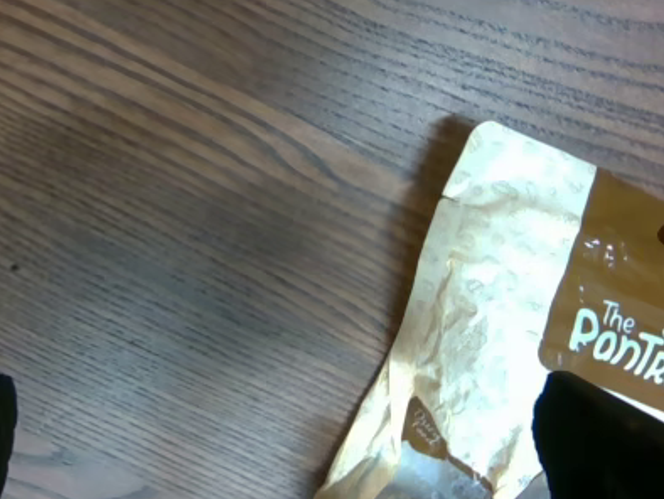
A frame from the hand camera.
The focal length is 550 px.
Aligning the TCP with the tan Pantree snack bag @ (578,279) requires a shift to the right.
The axial distance from the jaws to the tan Pantree snack bag is 74 mm.
